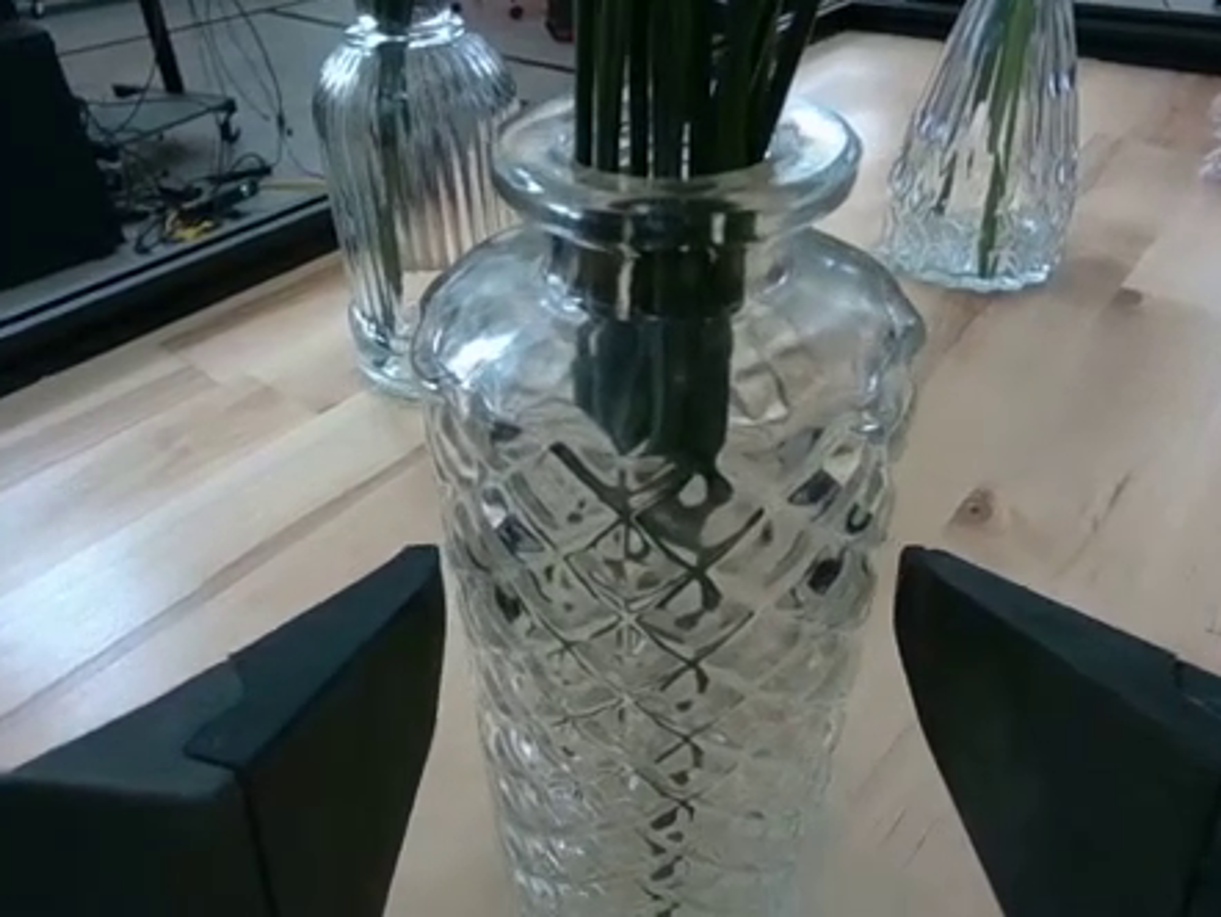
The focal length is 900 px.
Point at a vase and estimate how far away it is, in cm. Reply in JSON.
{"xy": [669, 341], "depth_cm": 8.0}
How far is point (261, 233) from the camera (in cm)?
36.1
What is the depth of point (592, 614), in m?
0.092
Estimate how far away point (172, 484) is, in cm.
26.0
